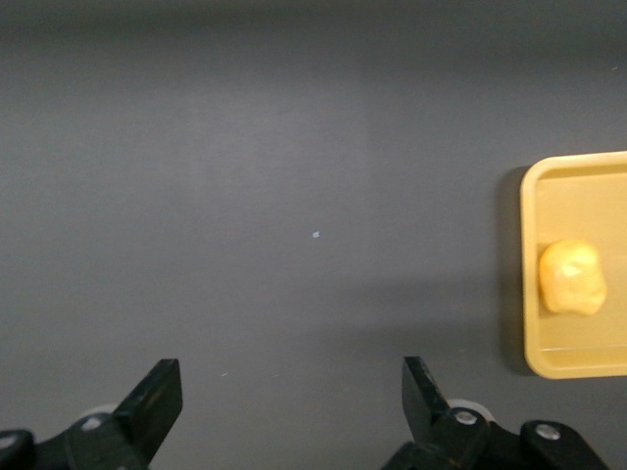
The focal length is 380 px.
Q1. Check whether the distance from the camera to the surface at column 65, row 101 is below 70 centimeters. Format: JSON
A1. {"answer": true}

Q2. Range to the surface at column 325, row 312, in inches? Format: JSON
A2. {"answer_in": 18.7}

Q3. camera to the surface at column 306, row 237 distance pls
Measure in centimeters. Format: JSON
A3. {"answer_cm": 46.9}

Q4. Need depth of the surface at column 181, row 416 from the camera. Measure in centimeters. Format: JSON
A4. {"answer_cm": 49.2}

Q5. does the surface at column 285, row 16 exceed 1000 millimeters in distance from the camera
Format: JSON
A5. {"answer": false}

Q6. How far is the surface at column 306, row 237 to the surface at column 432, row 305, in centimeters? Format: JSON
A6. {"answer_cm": 17.8}

